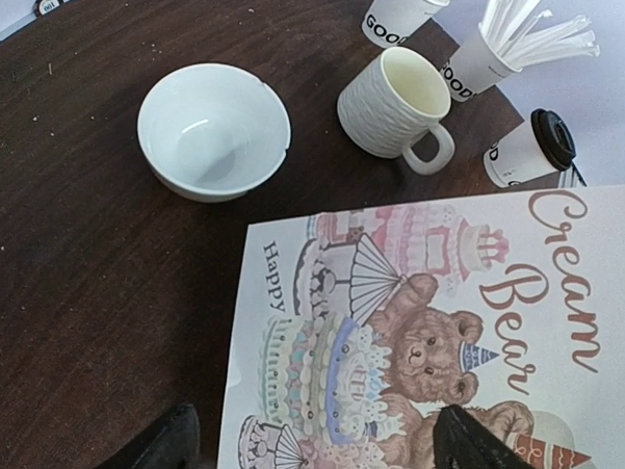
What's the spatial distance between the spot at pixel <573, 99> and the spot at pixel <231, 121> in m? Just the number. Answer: 0.65
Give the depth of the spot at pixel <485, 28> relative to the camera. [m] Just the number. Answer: 0.37
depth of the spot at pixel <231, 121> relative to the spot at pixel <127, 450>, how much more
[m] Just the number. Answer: 0.23
